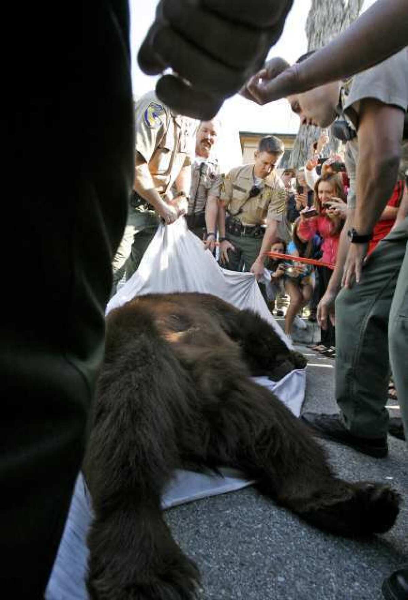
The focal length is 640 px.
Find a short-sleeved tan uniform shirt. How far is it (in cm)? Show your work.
Position in the image: (162, 140)
Endpoints: (150, 92), (169, 188)
Apparent size = sqrt((169 - 150)**2 + (188 - 92)**2) = 98 px
Physical size ~ 62.4 cm
Distance from the camera = focal length * physical size / apparent size = 640 * 62.4 / 98 = 407.5 cm
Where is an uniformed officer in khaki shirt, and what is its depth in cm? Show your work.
Position in the image: (155, 180)
Endpoints: (114, 293), (170, 110)
Apparent size = sqrt((170 - 114)**2 + (293 - 110)**2) = 191 px
Physical size ~ 126.1 cm
Distance from the camera = focal length * physical size / apparent size = 640 * 126.1 / 191 = 422.5 cm
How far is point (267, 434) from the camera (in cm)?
269.5
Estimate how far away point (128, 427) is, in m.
2.51
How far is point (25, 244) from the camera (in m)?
1.77
